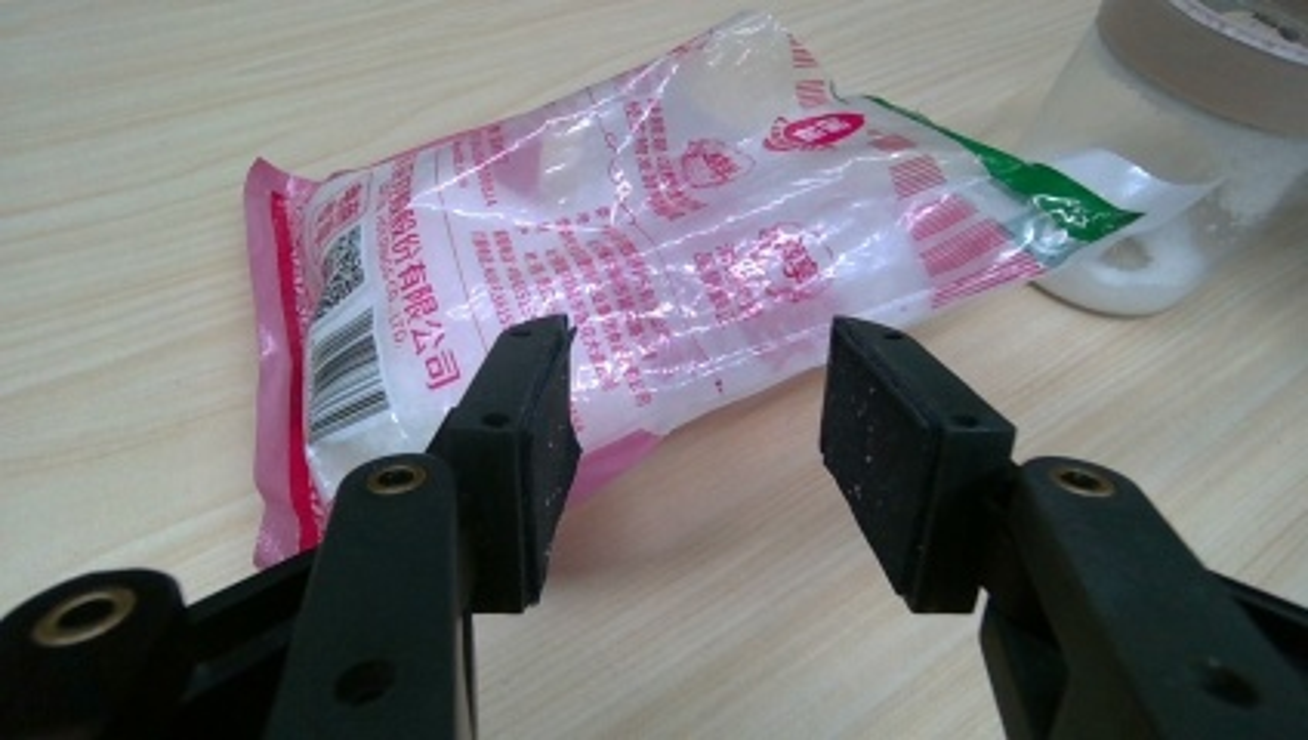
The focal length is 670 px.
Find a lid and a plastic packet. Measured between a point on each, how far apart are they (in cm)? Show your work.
Lid: at (1220, 50), depth ≈ 17.5 cm
Plastic packet: at (704, 208), depth ≈ 16.2 cm
Offset in the image plane ≈ 14.4 cm
Depth offset = 17.5 − 16.2 = 1.3 cm
Straight-line distance = √(offset in the image plane² + depth offset²) = √(14.4² + 1.3²) = 14.5 cm
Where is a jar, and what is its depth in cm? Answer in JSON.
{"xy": [1170, 124], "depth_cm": 19.2}
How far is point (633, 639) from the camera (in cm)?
15.8
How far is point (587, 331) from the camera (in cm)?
14.6
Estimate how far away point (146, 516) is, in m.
0.164
